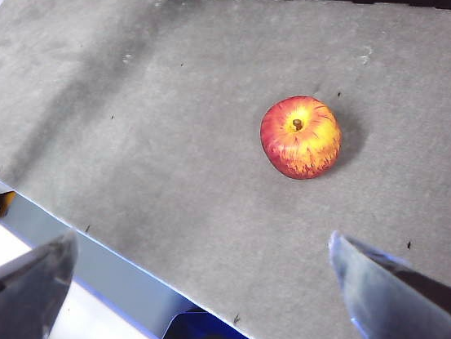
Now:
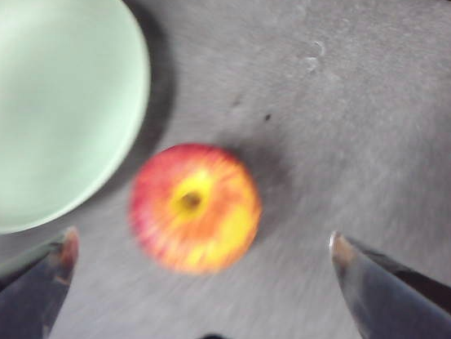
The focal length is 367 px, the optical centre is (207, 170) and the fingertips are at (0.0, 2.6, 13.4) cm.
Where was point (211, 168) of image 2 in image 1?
[307, 104]
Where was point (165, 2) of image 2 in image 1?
[263, 42]
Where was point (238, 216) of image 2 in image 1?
[327, 125]
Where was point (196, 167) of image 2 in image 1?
[298, 105]
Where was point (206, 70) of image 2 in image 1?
[294, 75]
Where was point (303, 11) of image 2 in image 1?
[354, 31]
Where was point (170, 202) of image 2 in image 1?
[285, 125]
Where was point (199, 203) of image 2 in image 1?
[302, 125]
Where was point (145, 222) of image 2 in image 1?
[271, 137]
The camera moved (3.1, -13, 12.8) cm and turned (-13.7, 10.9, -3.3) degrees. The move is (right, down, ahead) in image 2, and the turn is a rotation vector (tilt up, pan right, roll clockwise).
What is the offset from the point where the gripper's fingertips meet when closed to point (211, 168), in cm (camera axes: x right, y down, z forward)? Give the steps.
Match in image 1: (307, 104)
Lens distortion: small
With the camera's turn undone = (307, 104) rotated by (13.7, -10.9, 3.3) degrees = (245, 16)
Disparity in y = 16 − 168 = -152 px
Pixels from centre = 16 − 170 = -154 px
Depth = (focal length × move down − pixels from centre × move ahead) ÷ disparity = (367 × (-13) − (-154) × 12.8) ÷ (-152) = (-4771 − (-1971.2)) ÷ (-152) = -2799.8 ÷ (-152) = 18.4 cm
Right of the camera = (x − centre x) × depth ÷ focal length = (211 − 207) × 18.4 ÷ 367 = 0.2 cm
Down from the camera = (y − centre y) × depth ÷ focal length = (168 − 170) × 18.4 ÷ 367 = -0.1 cm
From the fingertips = (right, down, depth) − fingertips = (0.2, -0.1, 18.4) − (0.0, 2.6, 13.4) = (0.2, -2.7, 5.0) cm
Would closing now pinch that exact spot? no
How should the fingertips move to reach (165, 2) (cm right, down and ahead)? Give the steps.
Match in image 1: (263, 42)
Lens distortion: small
With the camera's turn undone = (263, 42) rotated by (13.7, -10.9, 3.3) degrees = (206, -63)
Disparity in y = -63 − 2 = -65 px
Pixels from centre = -63 − 170 = -233 px
Depth = (focal length × move down − pixels from centre × move ahead) ÷ disparity = (367 × (-13) − (-233) × 12.8) ÷ (-65) = (-4771 − (-2982.4)) ÷ (-65) = -1788.6 ÷ (-65) = 27.5 cm
Right of the camera = (x − centre x) × depth ÷ focal length = (165 − 207) × 27.5 ÷ 367 = -3.1 cm
Down from the camera = (y − centre y) × depth ÷ focal length = (2 − 170) × 27.5 ÷ 367 = -12.6 cm
From the fingertips = (right, down, depth) − fingertips = (-3.1, -12.6, 27.5) − (0.0, 2.6, 13.4) = (-3.1, -15.2, 14.1) cm
Would closing now pinch that exact spot? no
